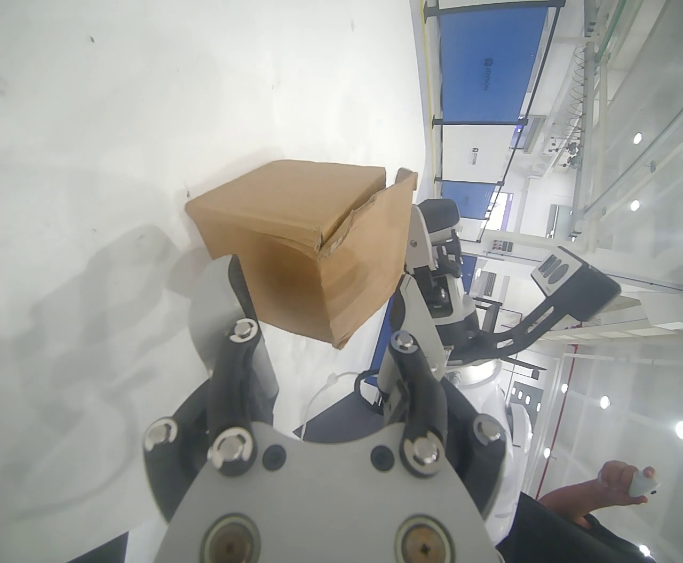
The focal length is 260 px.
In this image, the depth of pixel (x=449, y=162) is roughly 436.4 cm.
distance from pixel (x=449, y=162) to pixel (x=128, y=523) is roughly 523.6 cm
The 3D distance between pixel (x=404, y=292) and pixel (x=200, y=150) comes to 12.7 cm.
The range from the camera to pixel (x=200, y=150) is 13.0 cm.
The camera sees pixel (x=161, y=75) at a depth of 10.5 cm.
